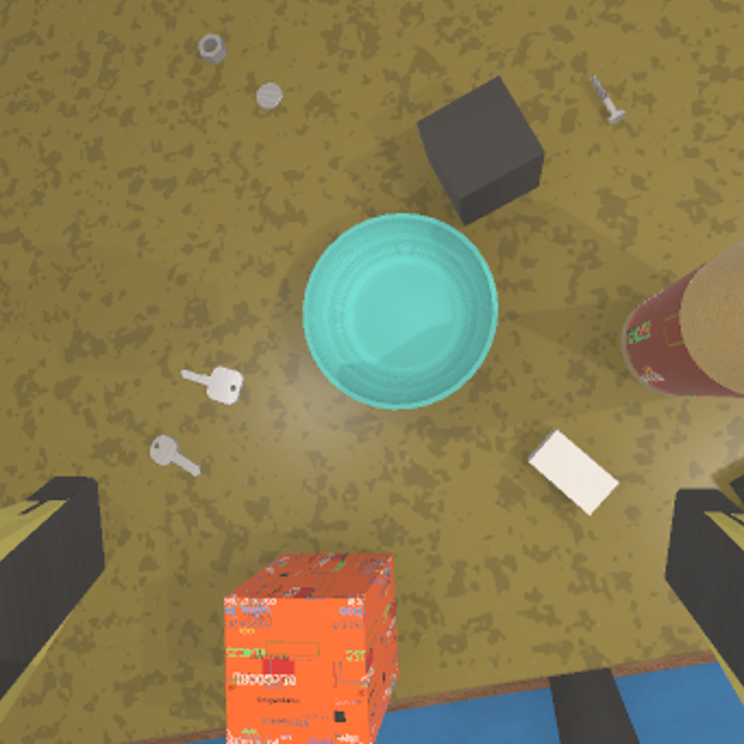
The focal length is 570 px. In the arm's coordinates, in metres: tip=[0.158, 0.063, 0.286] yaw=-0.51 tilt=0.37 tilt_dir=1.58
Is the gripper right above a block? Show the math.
Block: at (573, 470)
Going straight down, the gripper lands at: (463, 435)
Offset right in the image ≈ 0.060 m
Offset up in the image ≈ -0.016 m
Image right, in the arm's axes = (cos(yaw), sin(yaw)) = (cos(-0.51), sin(-0.51)) = (0.873, -0.488)
Image up, in the arm's axes = (-sin(yaw), cos(yaw)) = (0.488, 0.873)
Move = offset right * image right + offset up * image up = 0.060 * (0.873, -0.488) + (-0.016) * (0.488, 0.873) = (0.045, -0.043) m
Target = tip + move = (0.158, 0.063) + (0.045, -0.043) = (0.203, 0.020) m
Distance to move = sqrt(0.045^2 + (-0.043)^2) = 0.062 m
Lined up (within 0.02 m)? 0.062 >= 0.02, so no
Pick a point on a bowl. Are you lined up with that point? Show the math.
Bowl: at (401, 312)
Going straight down, the gripper lands at: (463, 435)
Offset right in the image ≈ -0.038 m
Offset up in the image ≈ 0.074 m
Image right, in the arm's axes = (cos(yaw), sin(yaw)) = (cos(-0.51), sin(-0.51)) = (0.873, -0.488)
Image up, in the arm's axes = (-sin(yaw), cos(yaw)) = (0.488, 0.873)
Move = offset right * image right + offset up * image up = -0.038 * (0.873, -0.488) + 0.074 * (0.488, 0.873) = (0.003, 0.083) m
Target = tip + move = (0.158, 0.063) + (0.003, 0.083) = (0.161, 0.146) m
Distance to move = sqrt(0.003^2 + 0.083^2) = 0.083 m
Lined up (within 0.02 m)? 0.083 >= 0.02, so no
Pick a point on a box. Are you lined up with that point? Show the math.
Box: at (312, 649)
Going straight down, the gripper lands at: (463, 435)
Offset right in the image ≈ -0.064 m
Offset up in the image ≈ -0.094 m
Image right, in the arm's axes = (cos(yaw), sin(yaw)) = (cos(-0.51), sin(-0.51)) = (0.873, -0.488)
Image up, in the arm's axes = (-sin(yaw), cos(yaw)) = (0.488, 0.873)
Move = offset right * image right + offset up * image up = -0.064 * (0.873, -0.488) + (-0.094) * (0.488, 0.873) = (-0.102, -0.051) m
Target = tip + move = (0.158, 0.063) + (-0.102, -0.051) = (0.056, 0.012) m
Distance to move = sqrt((-0.102)^2 + (-0.051)^2) = 0.114 m
Lined up (within 0.02 m)? 0.114 >= 0.02, so no
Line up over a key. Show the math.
Key: at (218, 383)
Going straight down, the gripper lands at: (463, 435)
Offset right in the image ≈ -0.158 m
Offset up in the image ≈ 0.028 m
Image right, in the arm's axes = (cos(yaw), sin(yaw)) = (cos(-0.51), sin(-0.51)) = (0.873, -0.488)
Image up, in the arm's axes = (-sin(yaw), cos(yaw)) = (0.488, 0.873)
Move = offset right * image right + offset up * image up = -0.158 * (0.873, -0.488) + 0.028 * (0.488, 0.873) = (-0.124, 0.102) m
Target = tip + move = (0.158, 0.063) + (-0.124, 0.102) = (0.034, 0.165) m
Distance to move = sqrt((-0.124)^2 + 0.102^2) = 0.161 m
Lined up already (within 0.02 m)? 0.161 >= 0.02, so no
